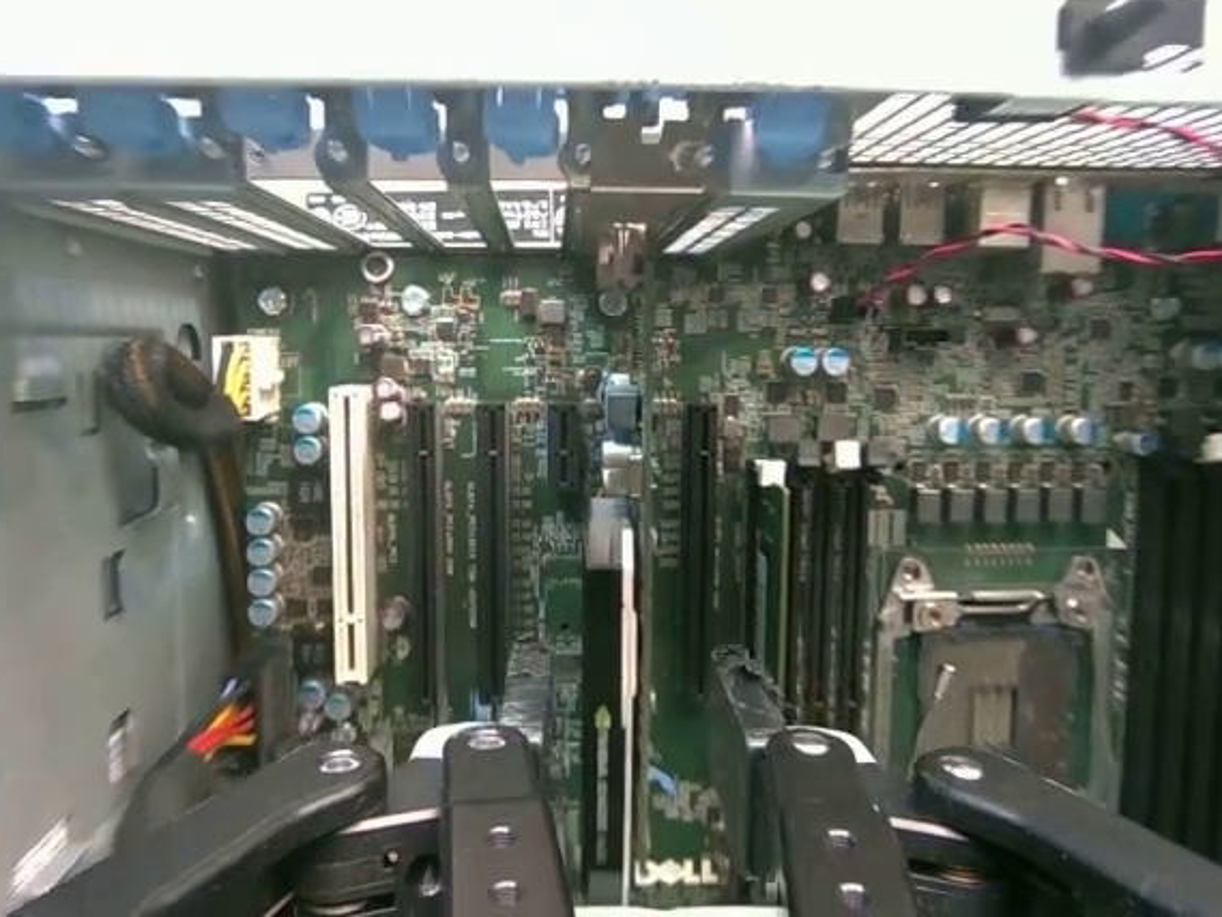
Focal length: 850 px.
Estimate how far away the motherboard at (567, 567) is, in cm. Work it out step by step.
Actual size ≈ 27.3 cm
Opposite edges: (254, 603), (1140, 503)
Size in the image = √((1140 - 254)² + (603 - 503)²) = 892 px
Distance = focal length · actual size / size in the image = 850 · 27.3 / 892 = 26.0 cm
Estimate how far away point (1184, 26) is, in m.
0.104
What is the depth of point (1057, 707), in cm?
26.6
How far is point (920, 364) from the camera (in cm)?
25.7
